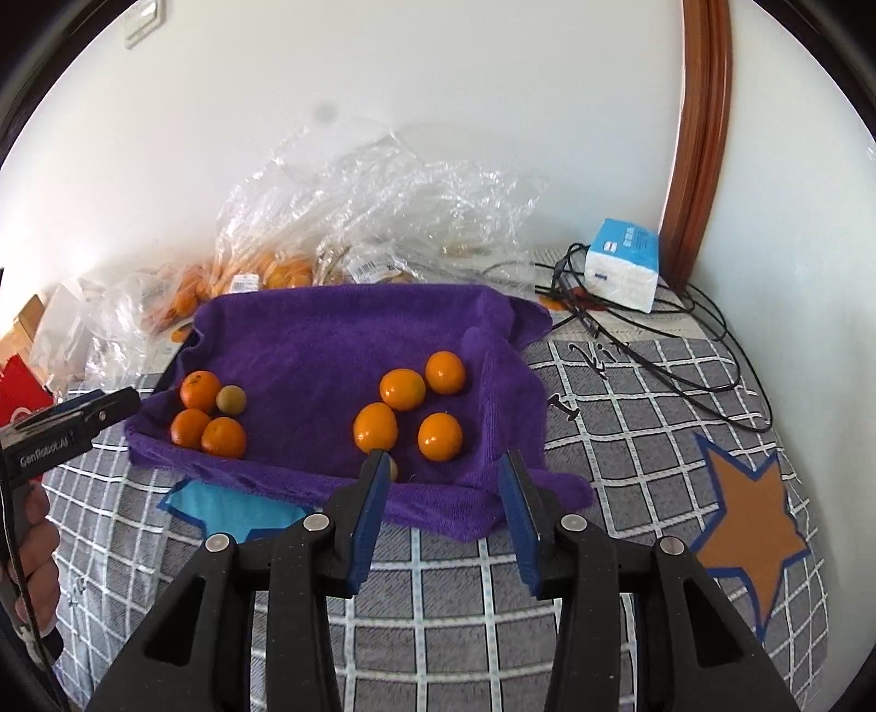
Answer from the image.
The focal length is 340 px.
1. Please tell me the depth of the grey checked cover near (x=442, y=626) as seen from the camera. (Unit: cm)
15.8 centimeters.
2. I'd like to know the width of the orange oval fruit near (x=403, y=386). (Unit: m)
About 0.034 meters.
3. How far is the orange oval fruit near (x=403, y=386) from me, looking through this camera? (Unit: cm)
24.4 centimeters, roughly.
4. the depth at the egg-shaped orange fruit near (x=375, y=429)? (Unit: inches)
Roughly 8.8 inches from the viewpoint.
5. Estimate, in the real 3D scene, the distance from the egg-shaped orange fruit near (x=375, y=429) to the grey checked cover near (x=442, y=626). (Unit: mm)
Looks like 137 millimeters.
